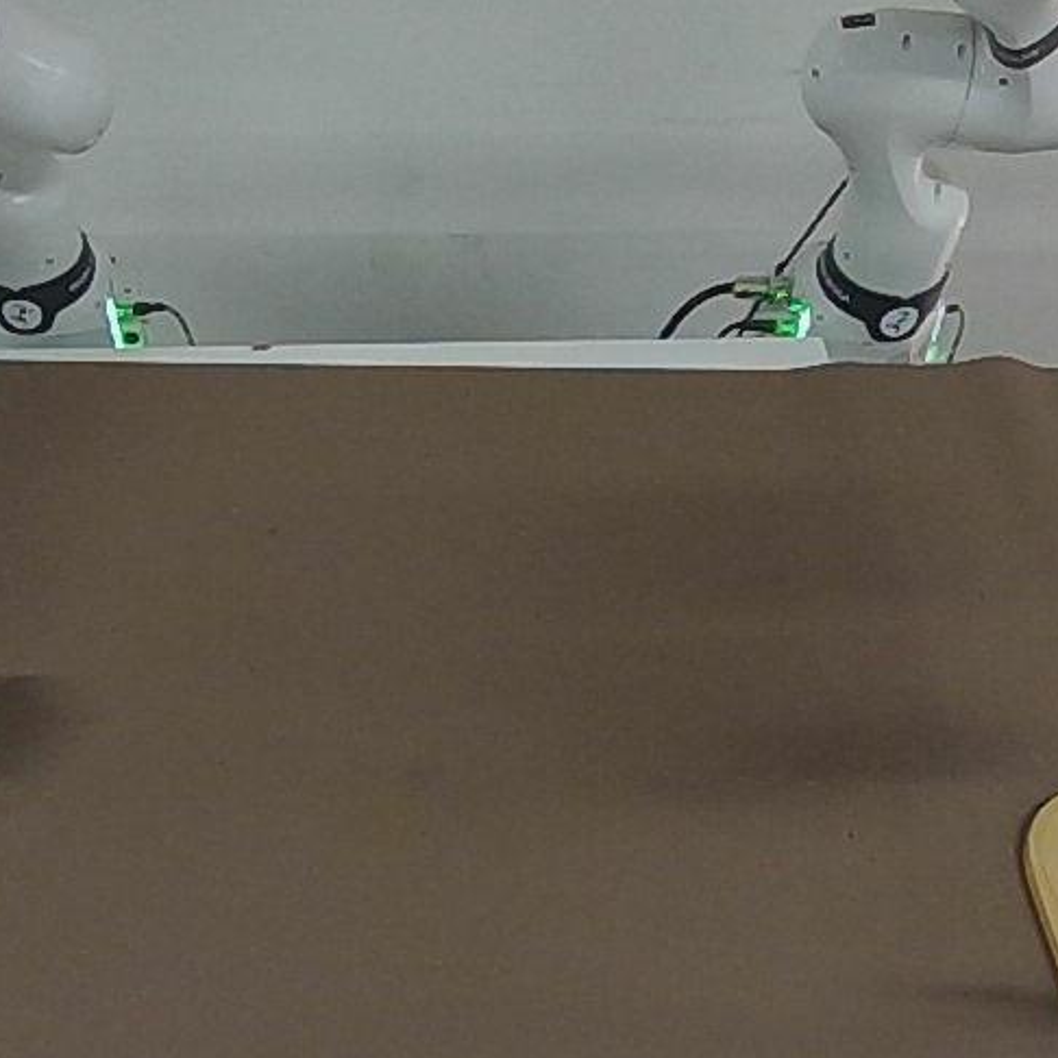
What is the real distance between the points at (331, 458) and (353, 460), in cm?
1.9
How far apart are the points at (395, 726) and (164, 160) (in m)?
1.071
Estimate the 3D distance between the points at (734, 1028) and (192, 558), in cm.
55.9
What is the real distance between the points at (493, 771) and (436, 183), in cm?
109.0
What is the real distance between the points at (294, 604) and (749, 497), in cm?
40.4
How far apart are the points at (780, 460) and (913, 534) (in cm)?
13.2
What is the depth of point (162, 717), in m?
1.021
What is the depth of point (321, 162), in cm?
177.4
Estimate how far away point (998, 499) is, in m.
1.155
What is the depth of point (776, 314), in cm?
141.9
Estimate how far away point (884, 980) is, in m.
0.908
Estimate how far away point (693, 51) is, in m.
1.667
